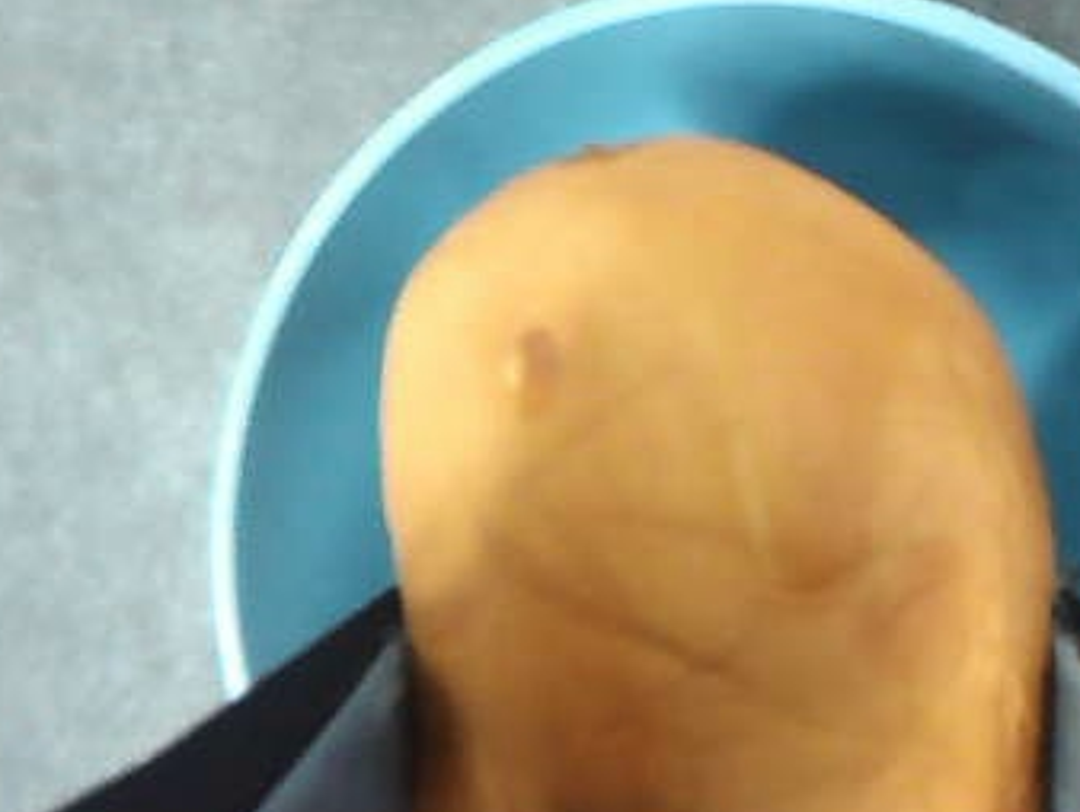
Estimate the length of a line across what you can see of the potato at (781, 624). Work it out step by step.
True span ≈ 4.9 cm
Edges: (409, 629), (1045, 622)
Apparent span = √((1045 - 409)² + (629 - 622)²) = 636 px
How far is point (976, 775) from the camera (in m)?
0.106
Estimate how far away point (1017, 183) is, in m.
0.168
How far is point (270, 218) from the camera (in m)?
0.223
